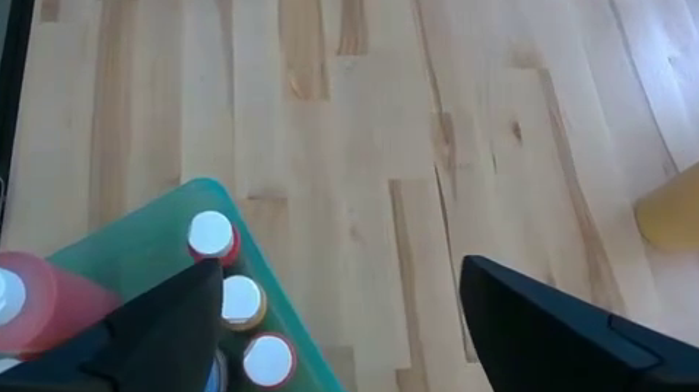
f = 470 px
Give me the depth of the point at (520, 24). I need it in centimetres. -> 49.9 centimetres
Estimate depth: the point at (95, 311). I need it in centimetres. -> 28.0 centimetres
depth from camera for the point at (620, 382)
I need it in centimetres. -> 6.4 centimetres
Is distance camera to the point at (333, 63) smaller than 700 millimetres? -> yes
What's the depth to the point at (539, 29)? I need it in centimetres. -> 50.0 centimetres
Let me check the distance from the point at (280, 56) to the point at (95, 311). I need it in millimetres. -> 278 millimetres
